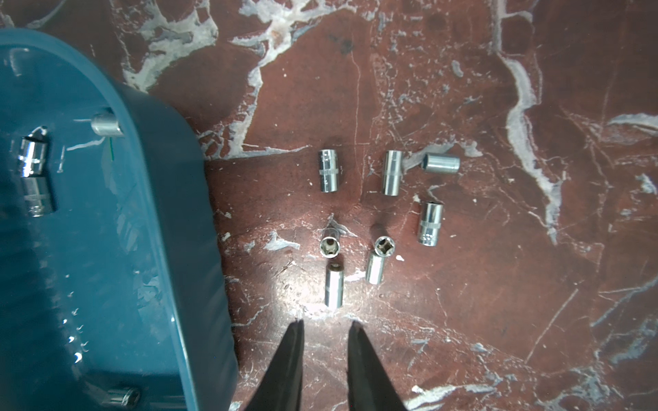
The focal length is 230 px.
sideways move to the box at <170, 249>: Left by 3 inches.
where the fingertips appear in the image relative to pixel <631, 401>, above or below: Above.
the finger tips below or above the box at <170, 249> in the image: Below.
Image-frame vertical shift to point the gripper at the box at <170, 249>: Up.
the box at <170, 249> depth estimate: 4 inches.
